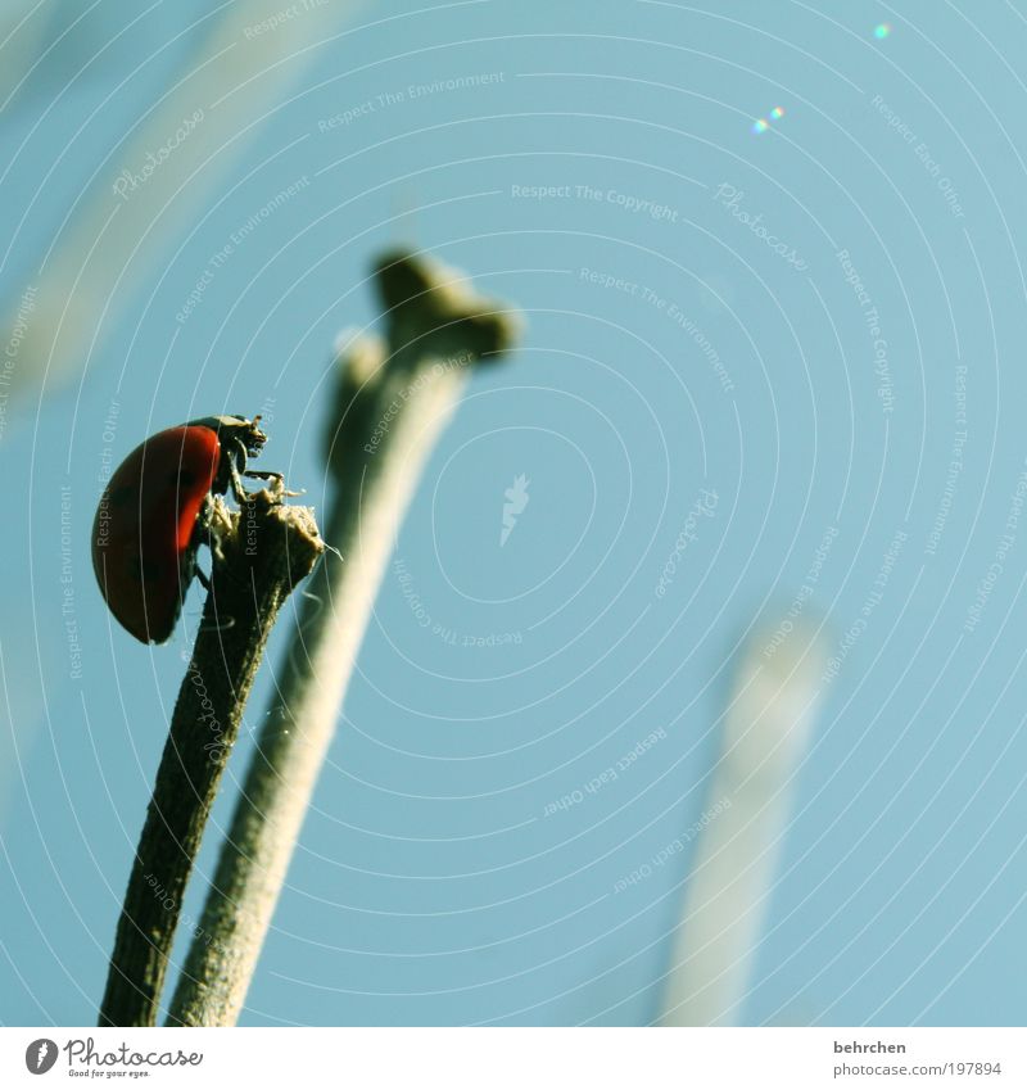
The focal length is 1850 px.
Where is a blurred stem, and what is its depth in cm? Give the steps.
Pixel: (342, 601)
Opposite edges: (200, 1025), (444, 274)
Apparent size = √((444 − 200)² + (1025 − 274)²) = 790 px
Real size ≈ 2.3 cm
Distance from the camera = focal length × real size / apparent size = 1850 × 2.3 / 790 = 5.4 cm
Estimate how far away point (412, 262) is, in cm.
6.3
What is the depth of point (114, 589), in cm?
5.8
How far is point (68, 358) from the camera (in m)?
0.041
